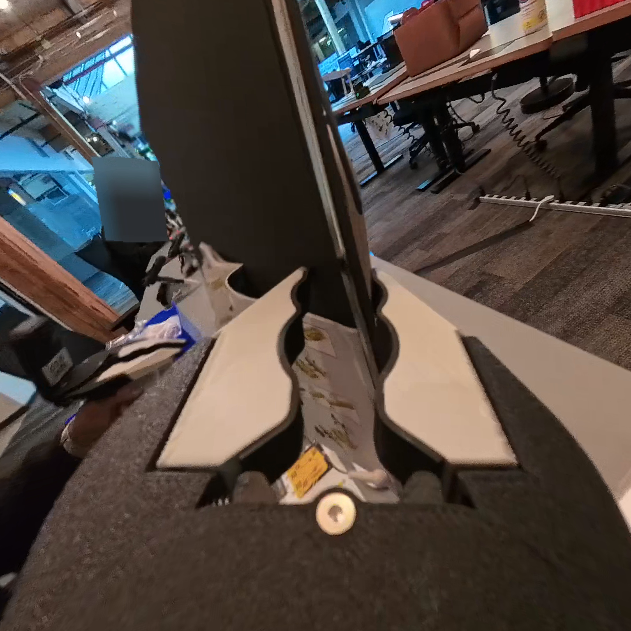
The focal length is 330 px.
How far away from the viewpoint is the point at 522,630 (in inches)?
1.58

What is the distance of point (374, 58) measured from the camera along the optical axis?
464.8 cm

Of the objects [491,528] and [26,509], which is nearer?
[491,528]

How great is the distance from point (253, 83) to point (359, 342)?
4.33 inches

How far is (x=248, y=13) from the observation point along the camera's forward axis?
0.112m

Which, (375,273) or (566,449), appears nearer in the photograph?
(566,449)

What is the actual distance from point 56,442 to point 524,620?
59.0 cm

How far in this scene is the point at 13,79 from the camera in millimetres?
4814

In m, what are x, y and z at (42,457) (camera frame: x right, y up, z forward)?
(-0.357, -0.186, 0.486)

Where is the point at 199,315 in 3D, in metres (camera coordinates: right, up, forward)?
(-0.339, 0.003, 1.043)

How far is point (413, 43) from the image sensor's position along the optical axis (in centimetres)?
182.8

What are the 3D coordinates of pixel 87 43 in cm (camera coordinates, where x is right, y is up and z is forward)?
(-320.8, 391.4, 494.2)

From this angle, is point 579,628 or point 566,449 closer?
point 579,628

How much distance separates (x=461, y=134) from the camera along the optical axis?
296.4cm

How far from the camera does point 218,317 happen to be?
0.896 ft

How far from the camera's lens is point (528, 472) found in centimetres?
5.9

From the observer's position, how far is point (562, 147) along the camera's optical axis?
6.192 ft

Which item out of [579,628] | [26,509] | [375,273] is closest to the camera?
[579,628]

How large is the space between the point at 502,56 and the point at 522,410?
1.723 m

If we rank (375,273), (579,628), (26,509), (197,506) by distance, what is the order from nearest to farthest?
1. (579,628)
2. (197,506)
3. (375,273)
4. (26,509)

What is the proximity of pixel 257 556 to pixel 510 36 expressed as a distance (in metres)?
2.069
